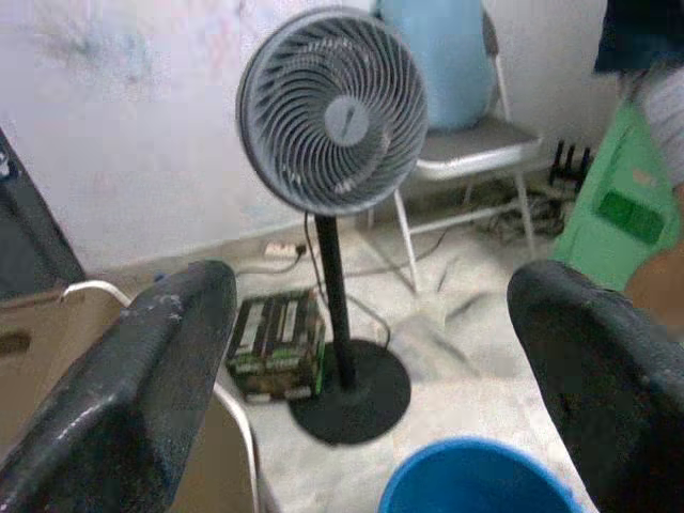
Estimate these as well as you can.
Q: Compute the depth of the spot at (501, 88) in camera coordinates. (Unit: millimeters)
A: 1274mm
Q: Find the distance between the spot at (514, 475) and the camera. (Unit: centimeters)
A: 62.6cm
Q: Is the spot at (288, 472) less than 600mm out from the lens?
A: No
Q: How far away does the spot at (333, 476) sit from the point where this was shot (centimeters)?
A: 85.7cm
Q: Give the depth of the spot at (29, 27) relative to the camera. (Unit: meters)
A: 0.980m
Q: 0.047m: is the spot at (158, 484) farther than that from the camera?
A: Yes
